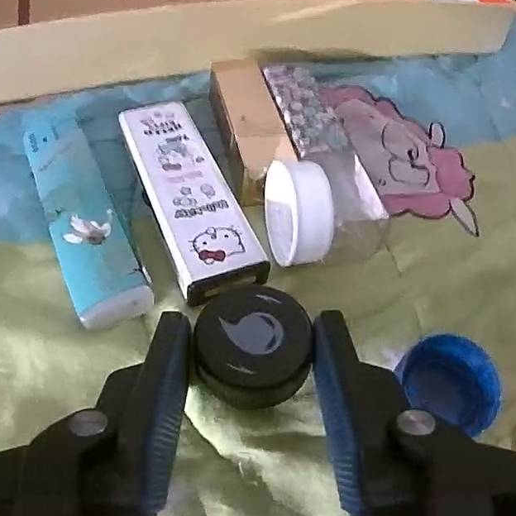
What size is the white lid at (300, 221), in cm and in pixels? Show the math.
Real span ~ 2.9 cm
Edge pixels: (300, 160), (300, 265)
Span in pixels = 265 - 160 = 105 px
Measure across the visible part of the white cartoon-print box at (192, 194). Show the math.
Real span ~ 2.4 cm
Edge pixels: (153, 210), (226, 182)
Span in pixels = sqrt((226 - 153)**2 + (210 - 182)**2) = 78 px
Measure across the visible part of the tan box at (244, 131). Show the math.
Real span ~ 2.1 cm
Edge pixels: (221, 136), (282, 123)
Span in pixels = sqrt((282 - 221)**2 + (136 - 123)**2) = 62 px
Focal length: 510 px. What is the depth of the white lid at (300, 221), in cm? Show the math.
Distance from the camera = focal length * real span / span in pixels = 510 * 2.9 / 105 = 14.1 cm
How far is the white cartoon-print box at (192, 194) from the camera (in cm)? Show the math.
Distance from the camera = focal length * real span / span in pixels = 510 * 2.4 / 78 = 15.7 cm
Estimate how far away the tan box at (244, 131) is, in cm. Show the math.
Distance from the camera = focal length * real span / span in pixels = 510 * 2.1 / 62 = 17.3 cm
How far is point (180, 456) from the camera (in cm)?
11.0
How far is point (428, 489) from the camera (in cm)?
6.1
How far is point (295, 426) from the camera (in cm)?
11.8
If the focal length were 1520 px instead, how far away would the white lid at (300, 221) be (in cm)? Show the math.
Distance from the camera = focal length * real span / span in pixels = 1520 * 2.9 / 105 = 42.0 cm
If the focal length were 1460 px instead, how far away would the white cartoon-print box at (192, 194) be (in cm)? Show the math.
Distance from the camera = focal length * real span / span in pixels = 1460 * 2.4 / 78 = 44.9 cm
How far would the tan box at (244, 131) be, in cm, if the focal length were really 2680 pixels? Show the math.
Distance from the camera = focal length * real span / span in pixels = 2680 * 2.1 / 62 = 90.8 cm
